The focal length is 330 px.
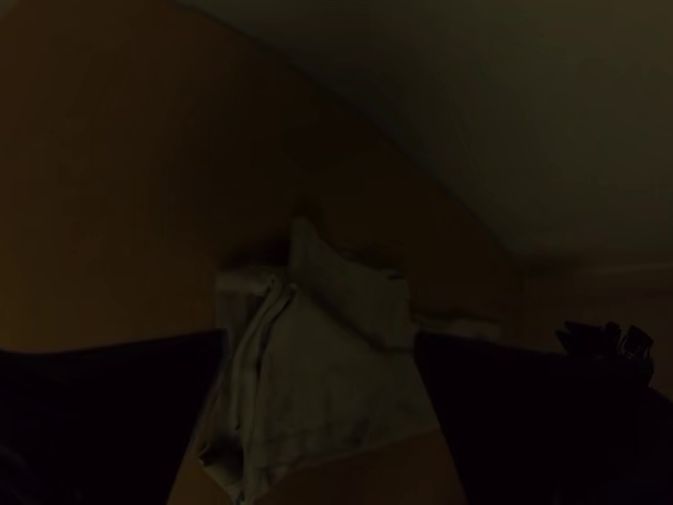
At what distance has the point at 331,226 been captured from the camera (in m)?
0.324

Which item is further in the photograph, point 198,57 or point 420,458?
point 420,458

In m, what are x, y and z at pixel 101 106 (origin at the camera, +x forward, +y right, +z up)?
(0.175, -0.173, 0.111)

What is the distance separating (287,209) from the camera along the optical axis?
288 mm

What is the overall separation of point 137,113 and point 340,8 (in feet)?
0.686

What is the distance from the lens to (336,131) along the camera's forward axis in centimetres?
35.1

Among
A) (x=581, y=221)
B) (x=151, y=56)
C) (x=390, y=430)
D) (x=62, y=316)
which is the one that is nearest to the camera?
(x=62, y=316)

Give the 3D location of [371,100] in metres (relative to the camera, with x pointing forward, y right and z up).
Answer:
(0.377, 0.046, 0.193)

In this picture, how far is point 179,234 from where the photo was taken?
21.6 cm

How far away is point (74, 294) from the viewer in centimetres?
15.5

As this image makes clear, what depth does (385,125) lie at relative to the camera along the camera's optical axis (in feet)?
1.383

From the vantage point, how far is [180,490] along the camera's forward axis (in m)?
0.176

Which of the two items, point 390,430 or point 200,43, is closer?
point 200,43

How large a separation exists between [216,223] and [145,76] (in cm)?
14.3

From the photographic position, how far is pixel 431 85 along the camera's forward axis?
34.1cm

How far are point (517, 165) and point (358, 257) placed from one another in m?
0.341

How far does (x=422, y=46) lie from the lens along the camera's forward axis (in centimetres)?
28.3

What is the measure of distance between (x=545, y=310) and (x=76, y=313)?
137.3cm

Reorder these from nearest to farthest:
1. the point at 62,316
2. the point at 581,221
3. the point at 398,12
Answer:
the point at 62,316
the point at 398,12
the point at 581,221

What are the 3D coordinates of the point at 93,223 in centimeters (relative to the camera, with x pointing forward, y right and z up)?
(16.9, -16.1, 2.0)

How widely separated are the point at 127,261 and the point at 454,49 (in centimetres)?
36.1

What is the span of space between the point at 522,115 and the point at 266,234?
365 mm

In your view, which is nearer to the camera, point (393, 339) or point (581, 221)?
point (393, 339)
